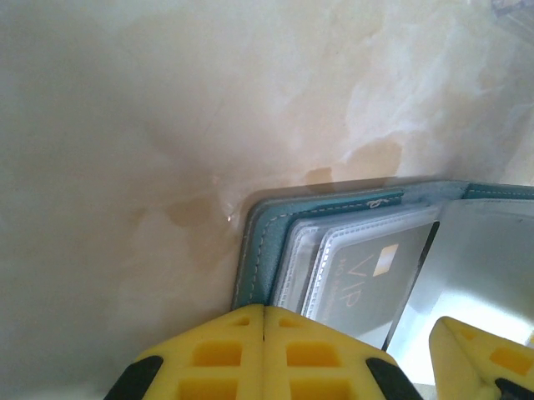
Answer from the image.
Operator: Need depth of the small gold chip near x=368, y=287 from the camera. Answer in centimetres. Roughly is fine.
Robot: 11 centimeters
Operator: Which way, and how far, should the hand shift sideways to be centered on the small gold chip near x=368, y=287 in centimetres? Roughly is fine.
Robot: right 3 centimeters
